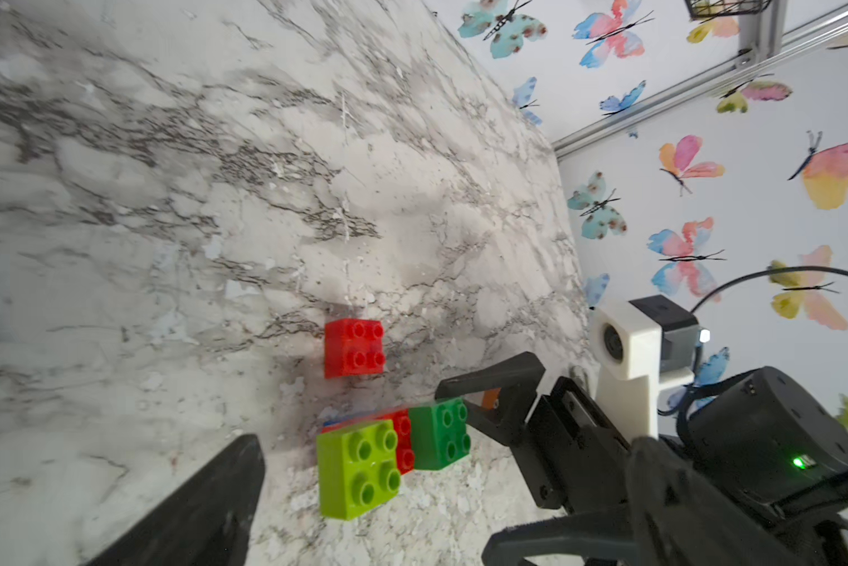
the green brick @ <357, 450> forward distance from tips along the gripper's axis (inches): 1.8
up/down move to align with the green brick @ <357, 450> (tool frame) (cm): down: 6.4
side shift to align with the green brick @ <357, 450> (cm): left: 3.7
